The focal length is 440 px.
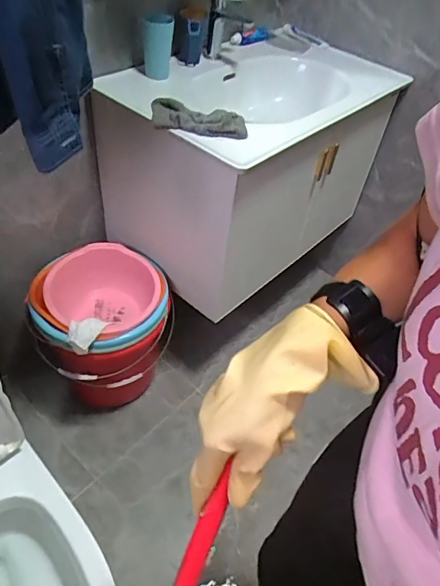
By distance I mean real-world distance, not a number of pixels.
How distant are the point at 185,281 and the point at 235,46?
79.8 centimetres

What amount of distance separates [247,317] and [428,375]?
142.0cm

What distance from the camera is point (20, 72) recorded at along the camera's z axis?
0.634 m

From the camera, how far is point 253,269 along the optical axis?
50.93 inches

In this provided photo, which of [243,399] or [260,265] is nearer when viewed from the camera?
[243,399]

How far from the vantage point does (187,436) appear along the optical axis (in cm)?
123.2

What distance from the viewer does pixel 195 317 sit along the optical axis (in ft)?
5.080

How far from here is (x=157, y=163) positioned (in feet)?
3.406

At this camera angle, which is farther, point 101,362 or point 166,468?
point 166,468

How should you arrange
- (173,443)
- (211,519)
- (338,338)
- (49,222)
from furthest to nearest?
1. (173,443)
2. (49,222)
3. (211,519)
4. (338,338)

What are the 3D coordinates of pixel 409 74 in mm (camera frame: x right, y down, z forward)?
(574, -662, 1343)

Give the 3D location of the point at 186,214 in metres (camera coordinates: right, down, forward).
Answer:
(-0.087, -0.203, 1.141)

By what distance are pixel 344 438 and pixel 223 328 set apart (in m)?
1.026

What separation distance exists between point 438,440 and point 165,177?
921 millimetres

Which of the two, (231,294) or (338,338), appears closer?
(338,338)

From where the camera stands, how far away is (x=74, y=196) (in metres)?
1.218

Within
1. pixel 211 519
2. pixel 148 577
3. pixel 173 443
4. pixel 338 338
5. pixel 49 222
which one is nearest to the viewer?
pixel 338 338

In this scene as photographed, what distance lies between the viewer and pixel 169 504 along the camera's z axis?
1174 millimetres

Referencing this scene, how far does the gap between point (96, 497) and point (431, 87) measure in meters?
1.580

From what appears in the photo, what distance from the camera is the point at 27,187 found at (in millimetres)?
1082

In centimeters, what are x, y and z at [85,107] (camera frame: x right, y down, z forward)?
(-30.7, -42.3, 101.0)

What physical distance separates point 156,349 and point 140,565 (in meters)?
0.532

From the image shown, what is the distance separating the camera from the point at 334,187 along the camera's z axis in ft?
4.540
